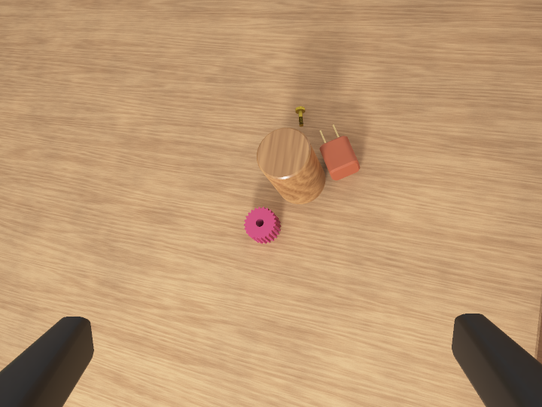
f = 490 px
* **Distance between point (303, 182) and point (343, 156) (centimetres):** 4.7 centimeters
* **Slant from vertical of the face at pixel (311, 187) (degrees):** 0 deg
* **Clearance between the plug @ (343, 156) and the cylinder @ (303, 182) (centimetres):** 0.4 centimeters
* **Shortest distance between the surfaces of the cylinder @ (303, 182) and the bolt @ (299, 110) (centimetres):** 3.2 centimeters
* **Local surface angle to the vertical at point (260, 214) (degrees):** 90 deg
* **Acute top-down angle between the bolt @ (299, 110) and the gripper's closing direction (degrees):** 88 deg
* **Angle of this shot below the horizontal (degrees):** 65 deg
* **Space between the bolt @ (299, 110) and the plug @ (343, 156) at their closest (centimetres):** 2.2 centimeters
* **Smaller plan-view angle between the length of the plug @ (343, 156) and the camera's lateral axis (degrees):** 72 deg
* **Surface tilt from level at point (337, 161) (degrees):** 0 deg
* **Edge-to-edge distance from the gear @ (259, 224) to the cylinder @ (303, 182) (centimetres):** 1.7 centimeters
